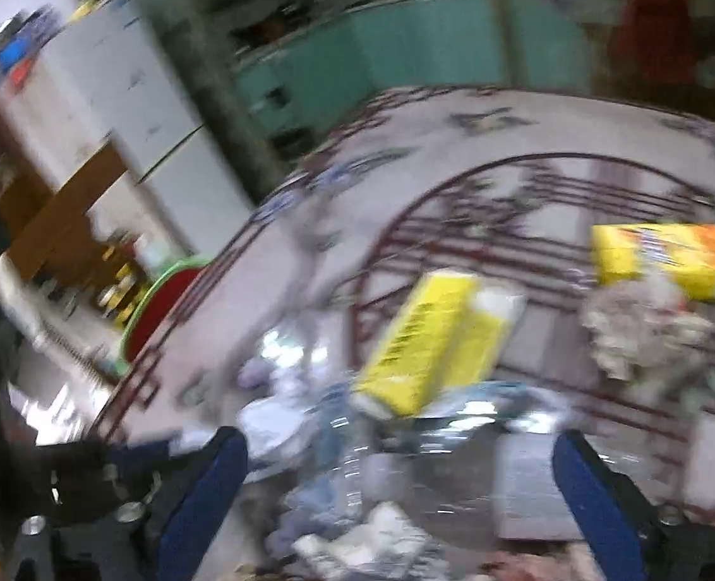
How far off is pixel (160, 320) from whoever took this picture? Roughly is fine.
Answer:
72cm
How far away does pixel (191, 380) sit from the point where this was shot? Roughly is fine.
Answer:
38cm
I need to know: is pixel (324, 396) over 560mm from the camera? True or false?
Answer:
False
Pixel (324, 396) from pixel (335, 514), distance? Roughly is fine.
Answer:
10cm
